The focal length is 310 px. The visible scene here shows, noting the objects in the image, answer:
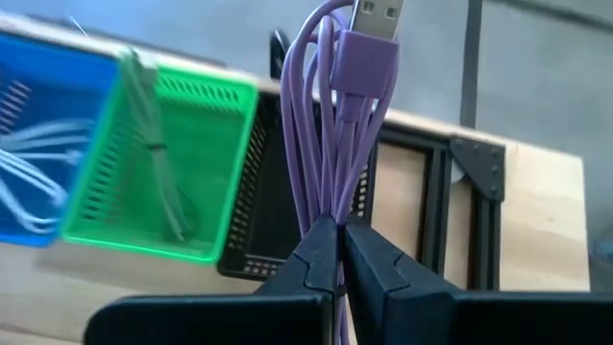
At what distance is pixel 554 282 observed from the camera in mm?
312

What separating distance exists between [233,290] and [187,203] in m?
0.090

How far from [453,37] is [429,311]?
5.846 ft

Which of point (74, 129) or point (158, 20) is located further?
point (158, 20)

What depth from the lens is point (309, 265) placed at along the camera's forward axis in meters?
0.068

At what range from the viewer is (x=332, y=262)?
7.1 cm

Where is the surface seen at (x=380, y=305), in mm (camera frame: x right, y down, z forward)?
(14, 27, 63)

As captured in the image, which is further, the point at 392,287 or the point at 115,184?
the point at 115,184

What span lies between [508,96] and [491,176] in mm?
1451

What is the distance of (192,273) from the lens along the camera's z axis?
27.6 centimetres

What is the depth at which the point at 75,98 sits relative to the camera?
294 mm

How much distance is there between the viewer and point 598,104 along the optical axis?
156.2 centimetres

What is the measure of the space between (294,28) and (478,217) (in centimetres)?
133.0

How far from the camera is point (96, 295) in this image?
0.261 meters

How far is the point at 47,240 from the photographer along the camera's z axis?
0.718ft

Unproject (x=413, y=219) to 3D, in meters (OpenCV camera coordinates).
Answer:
(0.101, 0.046, 0.312)

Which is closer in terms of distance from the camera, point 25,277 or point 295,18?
point 25,277
